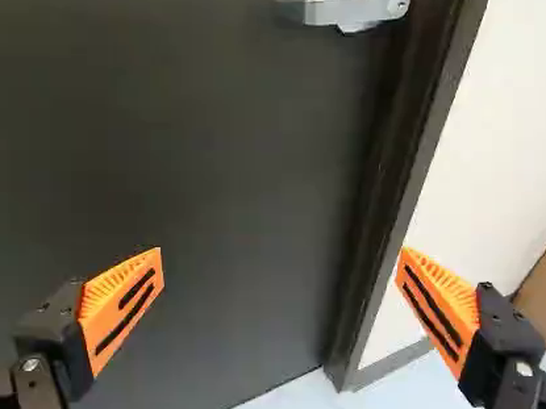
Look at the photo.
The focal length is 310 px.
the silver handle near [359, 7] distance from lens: 30.5 centimeters
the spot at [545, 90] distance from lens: 49.6 centimeters
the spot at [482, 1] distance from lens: 33.7 centimeters
